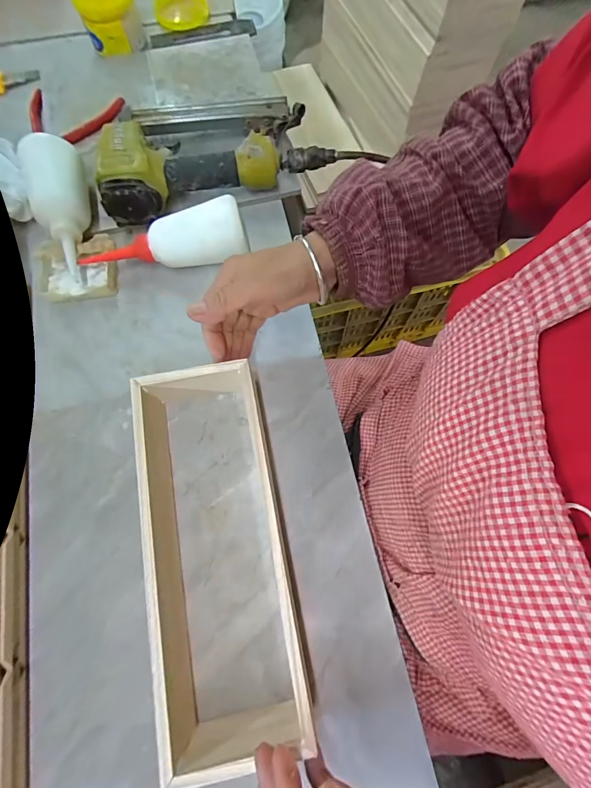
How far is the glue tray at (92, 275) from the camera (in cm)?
39.3
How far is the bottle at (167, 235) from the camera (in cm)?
37.9
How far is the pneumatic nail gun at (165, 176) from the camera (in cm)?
40.8
